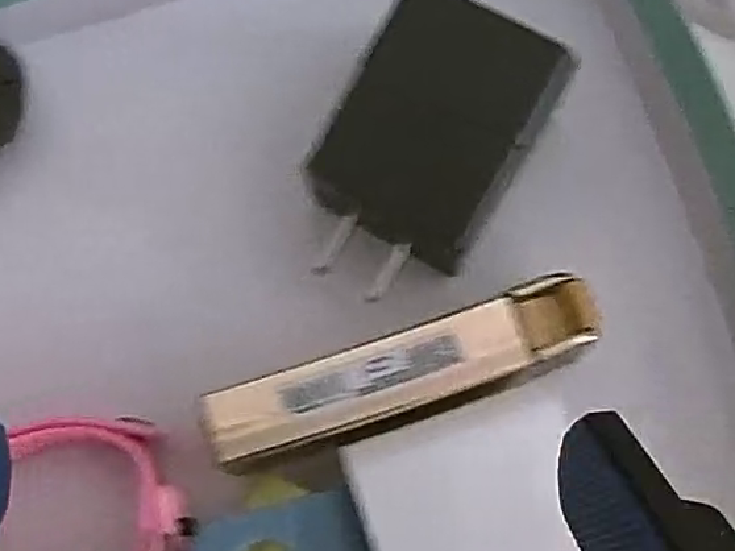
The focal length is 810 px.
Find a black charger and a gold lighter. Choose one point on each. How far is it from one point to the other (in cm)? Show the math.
Black charger: pixel (432, 141), depth ≈ 16.1 cm
Gold lighter: pixel (394, 373), depth ≈ 15.1 cm
Difference across the image ≈ 4.6 cm
Depth difference = 16.1 - 15.1 = 1.0 cm
Straight-line distance = √(difference across the image² + depth difference²) = √(4.6² + 1.0²) = 4.7 cm
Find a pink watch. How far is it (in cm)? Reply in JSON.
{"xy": [83, 538], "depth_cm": 16.4}
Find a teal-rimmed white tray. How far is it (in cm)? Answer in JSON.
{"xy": [682, 56], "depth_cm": 16.8}
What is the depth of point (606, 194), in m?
0.181
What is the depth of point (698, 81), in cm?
16.4
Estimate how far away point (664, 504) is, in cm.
8.0
